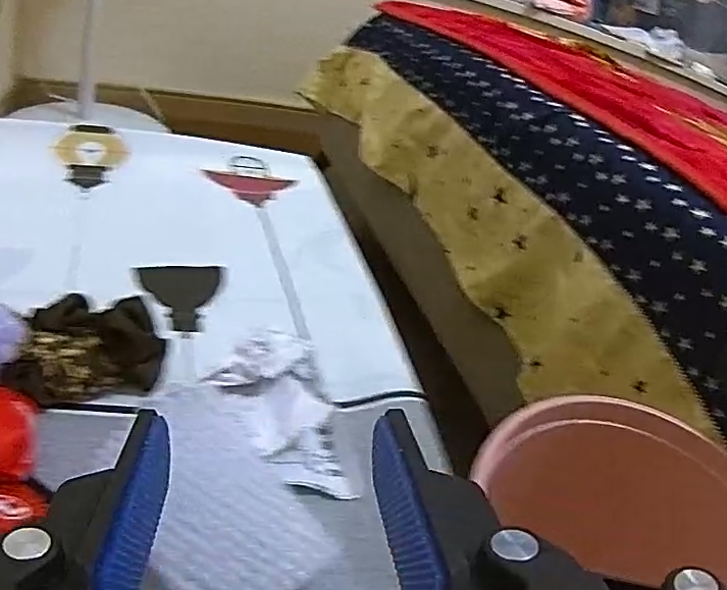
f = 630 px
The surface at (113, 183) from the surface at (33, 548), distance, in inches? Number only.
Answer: 16.5
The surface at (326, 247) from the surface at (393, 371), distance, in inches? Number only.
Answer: 5.1
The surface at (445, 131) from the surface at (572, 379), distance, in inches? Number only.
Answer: 15.3
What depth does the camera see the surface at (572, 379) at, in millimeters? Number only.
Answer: 520
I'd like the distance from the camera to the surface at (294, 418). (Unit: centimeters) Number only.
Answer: 27.4
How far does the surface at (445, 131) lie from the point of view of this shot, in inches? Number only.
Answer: 30.7
